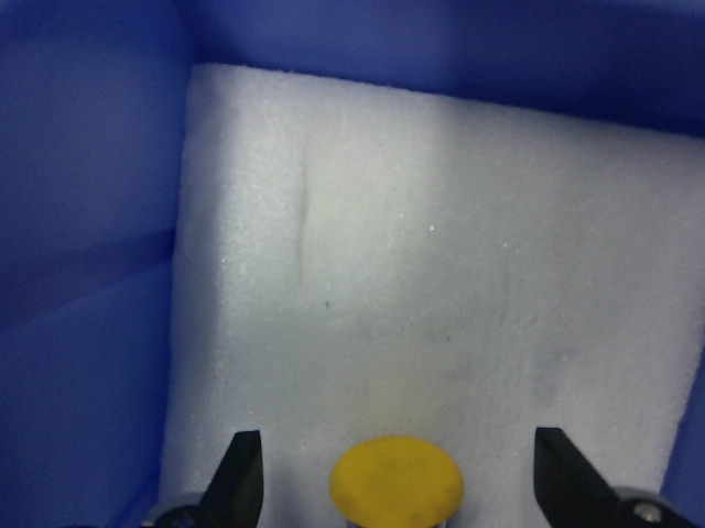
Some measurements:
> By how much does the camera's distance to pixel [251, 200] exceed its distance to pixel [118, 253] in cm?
3
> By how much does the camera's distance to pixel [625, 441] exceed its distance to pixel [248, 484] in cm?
4
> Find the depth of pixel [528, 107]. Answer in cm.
15
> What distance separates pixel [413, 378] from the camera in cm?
17
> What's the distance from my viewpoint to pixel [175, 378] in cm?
17
